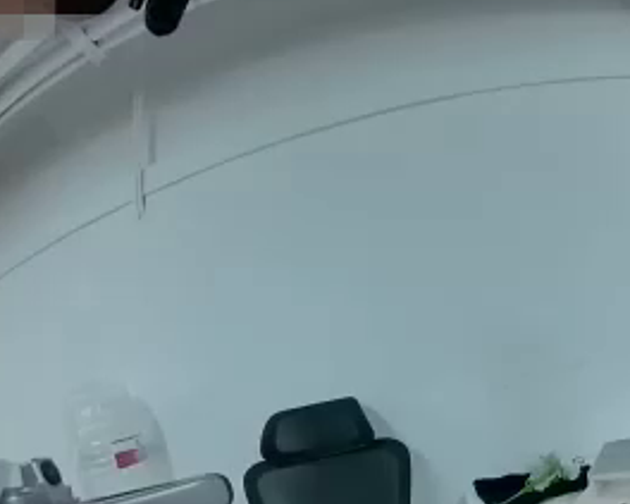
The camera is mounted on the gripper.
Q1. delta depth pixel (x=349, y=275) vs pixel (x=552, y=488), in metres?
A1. 0.533m

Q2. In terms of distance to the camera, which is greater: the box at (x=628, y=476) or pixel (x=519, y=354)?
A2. Pixel (x=519, y=354)

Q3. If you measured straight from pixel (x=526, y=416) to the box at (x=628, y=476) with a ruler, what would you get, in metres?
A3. 0.421m

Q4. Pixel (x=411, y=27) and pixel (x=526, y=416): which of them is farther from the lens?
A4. Pixel (x=411, y=27)

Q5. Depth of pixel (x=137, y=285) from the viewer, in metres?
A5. 1.475m

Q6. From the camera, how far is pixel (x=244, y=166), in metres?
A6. 1.469m

